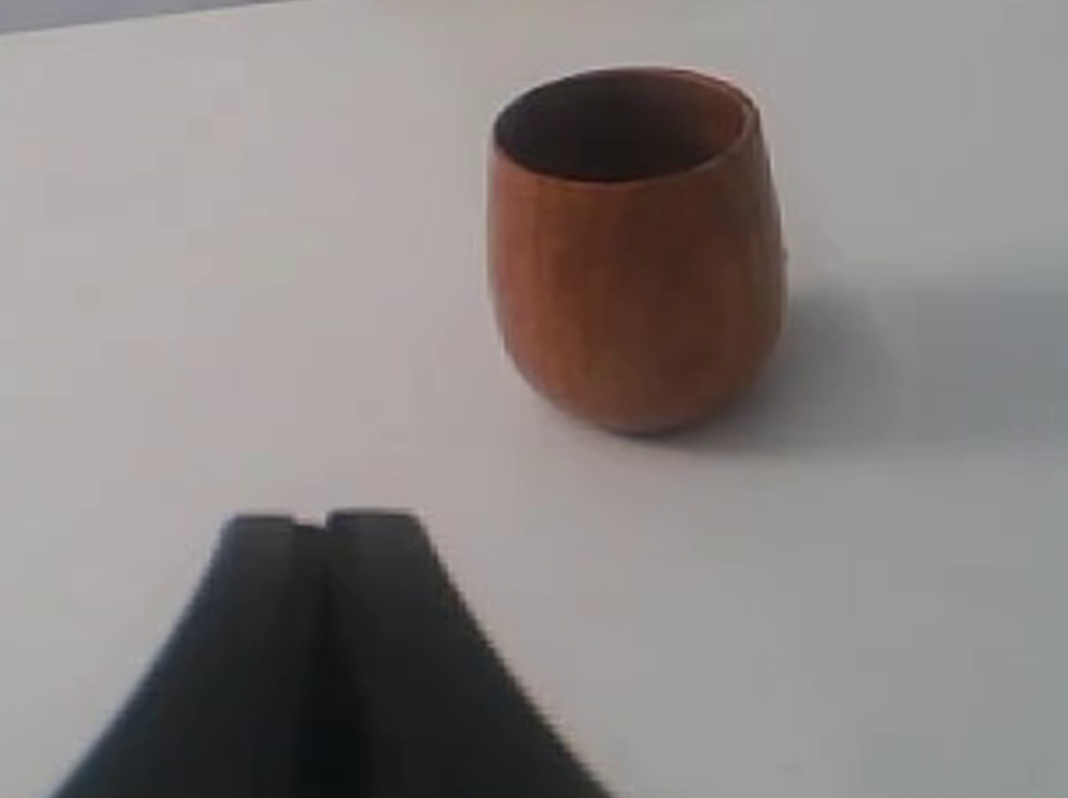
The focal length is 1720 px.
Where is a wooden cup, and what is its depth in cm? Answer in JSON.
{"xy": [639, 246], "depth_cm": 40.1}
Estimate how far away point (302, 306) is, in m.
0.522
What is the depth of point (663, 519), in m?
0.408
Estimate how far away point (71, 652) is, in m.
0.397
